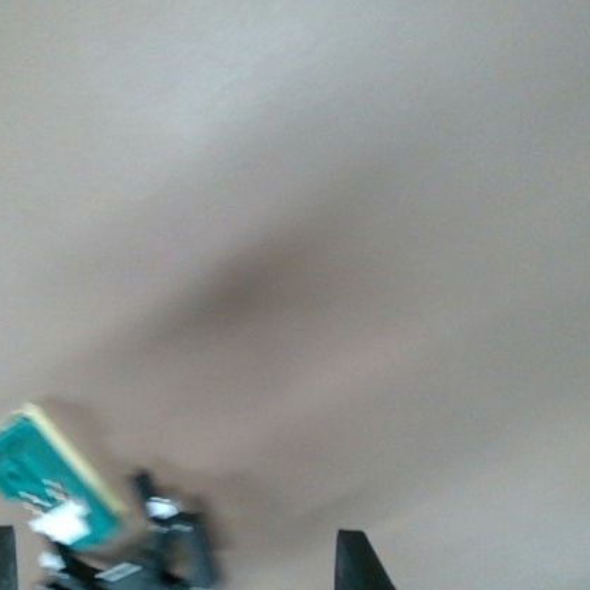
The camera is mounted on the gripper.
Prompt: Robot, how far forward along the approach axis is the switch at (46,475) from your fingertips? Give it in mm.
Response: 230 millimetres.

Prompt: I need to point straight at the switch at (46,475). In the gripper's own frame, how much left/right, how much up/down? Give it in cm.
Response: It's 11.2 centimetres left and 6.4 centimetres down.

